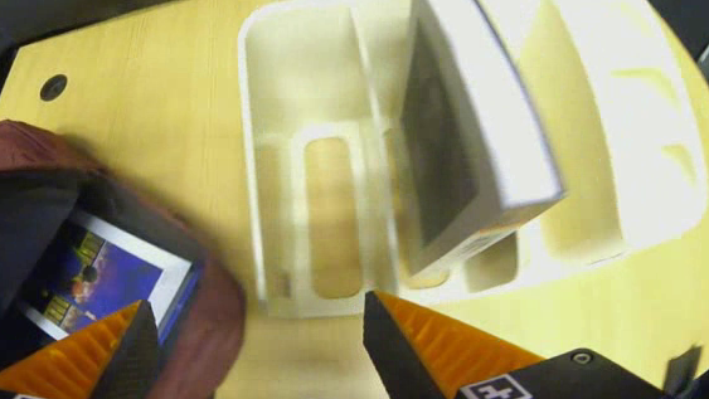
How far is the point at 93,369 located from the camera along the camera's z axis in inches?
3.42

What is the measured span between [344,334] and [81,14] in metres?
0.620

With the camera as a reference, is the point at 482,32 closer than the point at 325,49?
Yes

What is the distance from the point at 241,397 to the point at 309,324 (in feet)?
0.365

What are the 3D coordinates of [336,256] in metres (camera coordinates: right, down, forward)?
(-0.015, 0.061, 0.383)

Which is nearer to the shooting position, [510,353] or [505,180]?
[510,353]

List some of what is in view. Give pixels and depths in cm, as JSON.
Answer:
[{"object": "shelf", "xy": [311, 228], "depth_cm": 39.2}, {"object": "blue-covered book", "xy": [93, 275], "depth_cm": 33.8}]

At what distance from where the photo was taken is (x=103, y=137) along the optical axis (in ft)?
1.440

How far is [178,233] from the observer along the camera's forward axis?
1.119 ft

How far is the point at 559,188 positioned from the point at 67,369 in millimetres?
187

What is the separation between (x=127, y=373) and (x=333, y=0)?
271 mm

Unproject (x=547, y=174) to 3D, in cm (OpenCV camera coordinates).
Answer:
(8.3, -0.8, 15.9)

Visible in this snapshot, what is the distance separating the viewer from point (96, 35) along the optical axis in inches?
19.49

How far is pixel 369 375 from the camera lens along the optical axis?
1.179 ft

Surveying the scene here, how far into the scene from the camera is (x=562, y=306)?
0.371 m

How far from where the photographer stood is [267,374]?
36.1 centimetres

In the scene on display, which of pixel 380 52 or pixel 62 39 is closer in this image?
pixel 380 52

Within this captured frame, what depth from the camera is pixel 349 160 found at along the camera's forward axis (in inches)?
15.91
